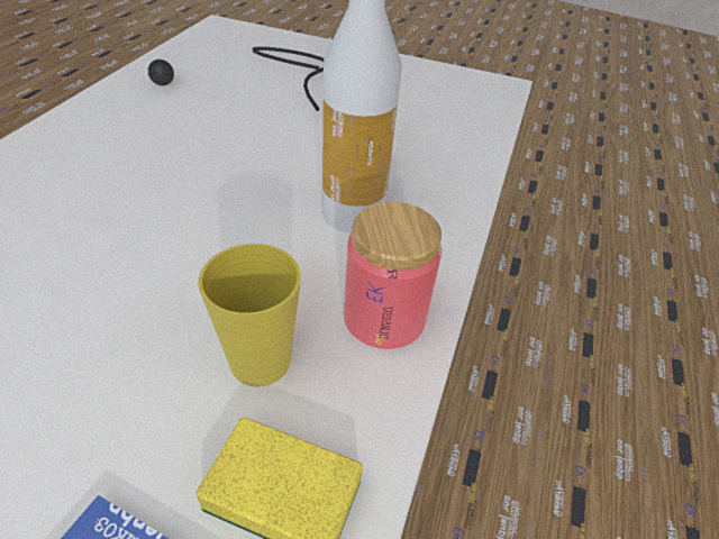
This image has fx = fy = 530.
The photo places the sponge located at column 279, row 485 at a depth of 370 millimetres.
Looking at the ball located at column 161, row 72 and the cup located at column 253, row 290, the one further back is the ball.
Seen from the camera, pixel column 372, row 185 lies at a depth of 572 millimetres.
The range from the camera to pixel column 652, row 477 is 1088 millimetres.
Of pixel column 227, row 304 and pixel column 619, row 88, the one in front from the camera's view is pixel column 227, row 304.
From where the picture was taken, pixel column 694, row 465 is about 1113 millimetres away.
